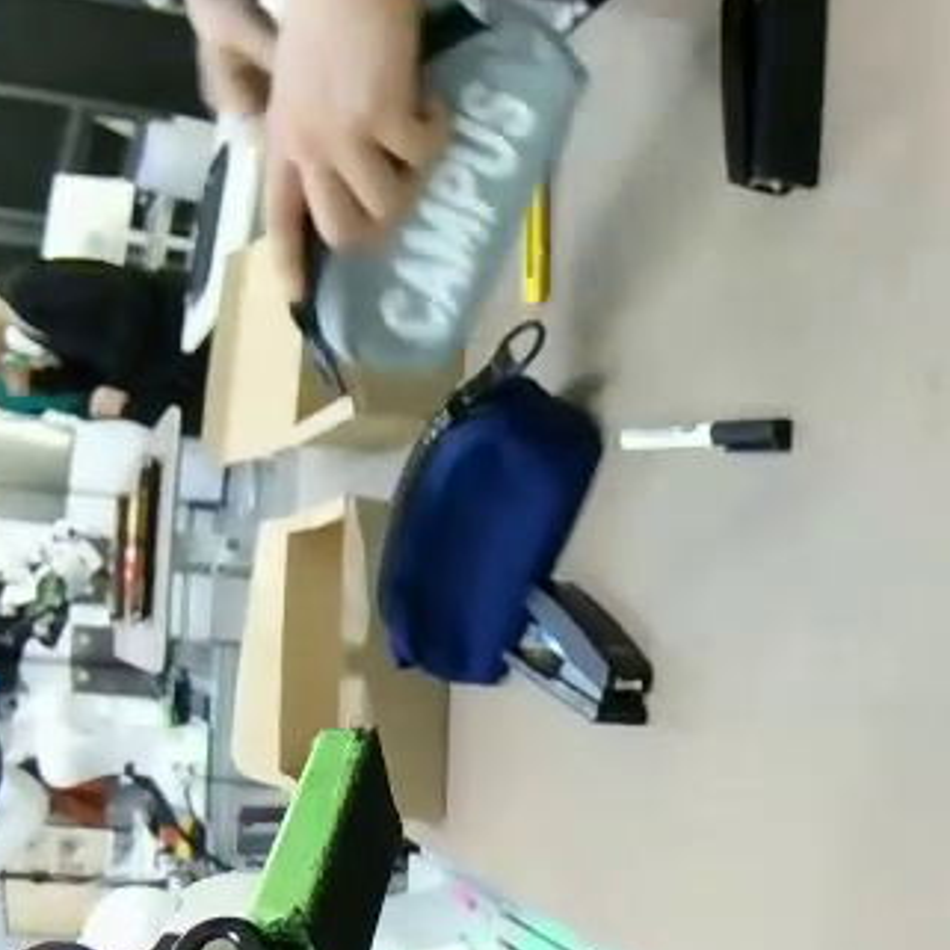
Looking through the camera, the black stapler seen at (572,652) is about 577 mm away.
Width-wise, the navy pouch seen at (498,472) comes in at 106 mm.
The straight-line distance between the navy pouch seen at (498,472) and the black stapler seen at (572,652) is 115 mm.
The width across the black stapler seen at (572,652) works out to 51 mm.
